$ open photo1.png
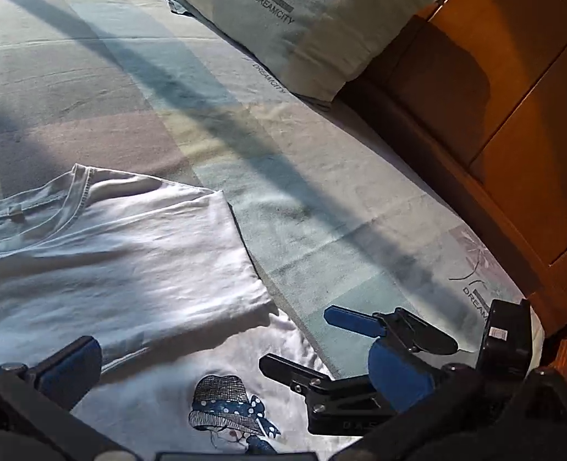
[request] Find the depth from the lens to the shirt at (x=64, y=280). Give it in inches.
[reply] 13.2 in
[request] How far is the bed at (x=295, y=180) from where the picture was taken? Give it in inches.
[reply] 23.9 in
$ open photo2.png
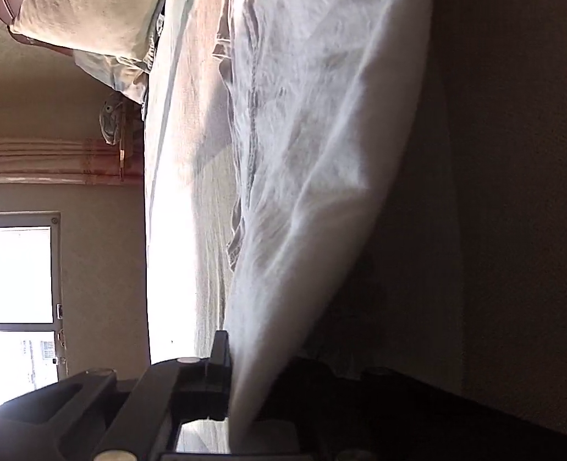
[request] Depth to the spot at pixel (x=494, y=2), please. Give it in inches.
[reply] 4.1 in
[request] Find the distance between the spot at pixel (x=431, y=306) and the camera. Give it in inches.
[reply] 5.5 in
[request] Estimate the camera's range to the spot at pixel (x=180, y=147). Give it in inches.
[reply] 24.2 in
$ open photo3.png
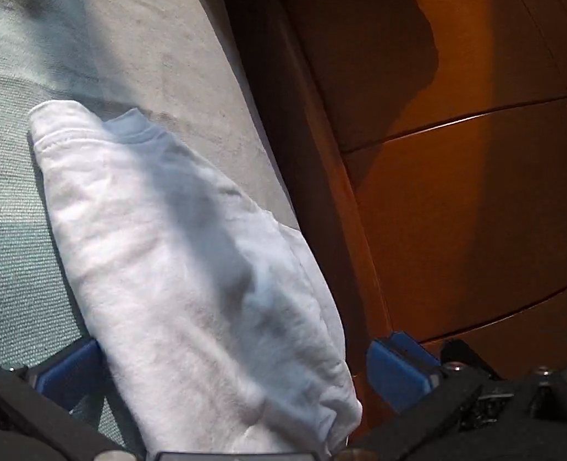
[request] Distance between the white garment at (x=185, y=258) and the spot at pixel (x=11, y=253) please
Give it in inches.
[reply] 3.2 in
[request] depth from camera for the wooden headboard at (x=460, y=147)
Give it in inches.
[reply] 20.4 in
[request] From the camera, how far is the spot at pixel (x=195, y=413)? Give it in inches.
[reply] 6.2 in
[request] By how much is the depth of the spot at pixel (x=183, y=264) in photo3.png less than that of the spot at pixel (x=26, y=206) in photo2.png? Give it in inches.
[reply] 75.9 in
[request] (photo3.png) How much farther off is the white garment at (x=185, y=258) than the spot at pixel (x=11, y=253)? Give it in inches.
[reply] 2.5 in
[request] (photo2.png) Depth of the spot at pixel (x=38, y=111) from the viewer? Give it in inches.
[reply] 82.8 in
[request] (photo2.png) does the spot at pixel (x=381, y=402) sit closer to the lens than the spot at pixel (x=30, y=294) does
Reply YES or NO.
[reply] YES
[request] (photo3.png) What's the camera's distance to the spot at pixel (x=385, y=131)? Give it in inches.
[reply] 21.0 in
